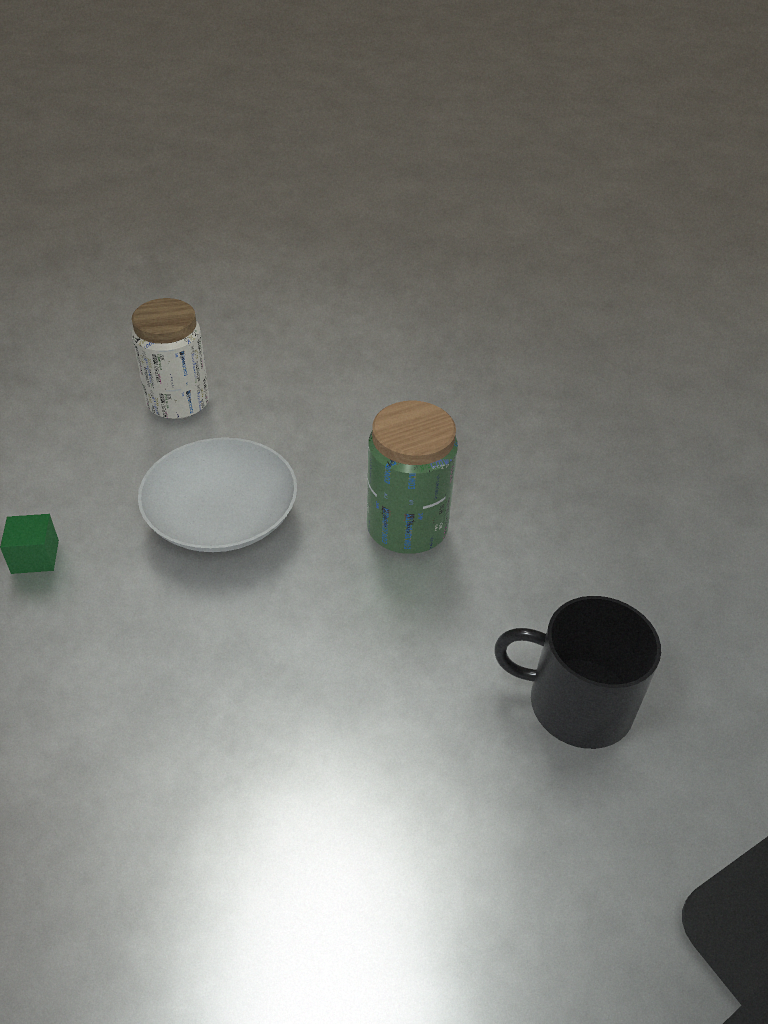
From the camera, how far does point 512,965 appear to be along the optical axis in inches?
23.73

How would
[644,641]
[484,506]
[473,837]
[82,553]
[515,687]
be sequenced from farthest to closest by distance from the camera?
[484,506]
[82,553]
[515,687]
[644,641]
[473,837]

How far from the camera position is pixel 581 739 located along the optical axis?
2.325 ft

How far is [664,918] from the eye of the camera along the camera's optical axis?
627 millimetres

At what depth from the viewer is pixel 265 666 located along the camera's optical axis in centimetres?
76.2

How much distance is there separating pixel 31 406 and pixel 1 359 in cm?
10.1

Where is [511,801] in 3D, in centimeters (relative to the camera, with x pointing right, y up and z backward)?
(9.7, -21.9, -68.4)

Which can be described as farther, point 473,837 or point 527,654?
point 527,654

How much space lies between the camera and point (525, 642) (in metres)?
0.787

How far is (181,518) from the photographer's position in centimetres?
87.3

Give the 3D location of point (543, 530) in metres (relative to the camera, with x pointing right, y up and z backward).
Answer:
(0.156, -0.018, -0.881)

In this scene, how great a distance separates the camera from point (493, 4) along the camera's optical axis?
6.497ft

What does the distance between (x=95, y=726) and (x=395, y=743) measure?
0.239m

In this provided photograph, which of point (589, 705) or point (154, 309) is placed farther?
point (154, 309)

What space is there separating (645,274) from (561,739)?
737 mm

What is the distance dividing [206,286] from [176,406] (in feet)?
0.888

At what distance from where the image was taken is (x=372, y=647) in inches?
30.66
